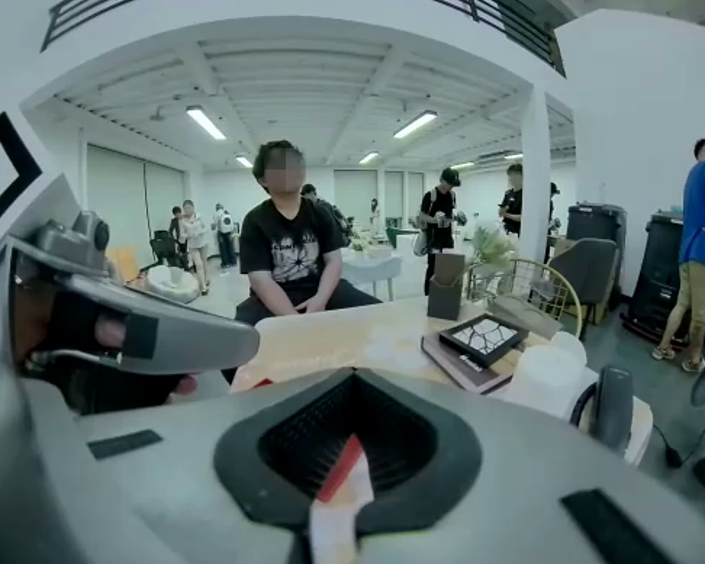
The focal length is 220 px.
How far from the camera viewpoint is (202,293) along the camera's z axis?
121.54 inches

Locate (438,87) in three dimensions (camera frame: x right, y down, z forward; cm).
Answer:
(110.7, -247.2, 204.7)

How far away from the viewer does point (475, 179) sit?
4683mm

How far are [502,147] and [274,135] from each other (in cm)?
481.3

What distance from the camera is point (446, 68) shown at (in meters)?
1.647

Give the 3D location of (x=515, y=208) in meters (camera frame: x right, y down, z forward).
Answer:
(1.974, -0.854, 2.157)

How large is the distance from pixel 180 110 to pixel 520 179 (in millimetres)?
4461

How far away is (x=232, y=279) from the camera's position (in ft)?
12.224

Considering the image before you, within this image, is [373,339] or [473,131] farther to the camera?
[473,131]

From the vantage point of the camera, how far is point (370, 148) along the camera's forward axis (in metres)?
4.358

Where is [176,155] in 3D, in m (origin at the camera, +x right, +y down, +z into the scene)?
(-3.497, -2.365, 3.193)

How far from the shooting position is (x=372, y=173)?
473.5cm

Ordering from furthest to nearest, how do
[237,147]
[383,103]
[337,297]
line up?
[237,147], [383,103], [337,297]

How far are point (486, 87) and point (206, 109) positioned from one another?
12.192 ft

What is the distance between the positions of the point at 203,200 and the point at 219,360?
5.606 m

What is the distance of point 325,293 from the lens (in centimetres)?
94.0

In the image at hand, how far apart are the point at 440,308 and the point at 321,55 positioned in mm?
2510

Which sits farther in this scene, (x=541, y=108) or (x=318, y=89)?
(x=318, y=89)

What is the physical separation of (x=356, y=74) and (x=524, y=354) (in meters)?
2.902

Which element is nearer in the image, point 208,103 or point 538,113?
point 538,113

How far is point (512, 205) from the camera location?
2181 mm

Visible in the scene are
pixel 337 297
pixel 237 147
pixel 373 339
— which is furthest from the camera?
pixel 237 147

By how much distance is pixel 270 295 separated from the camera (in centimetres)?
83.4
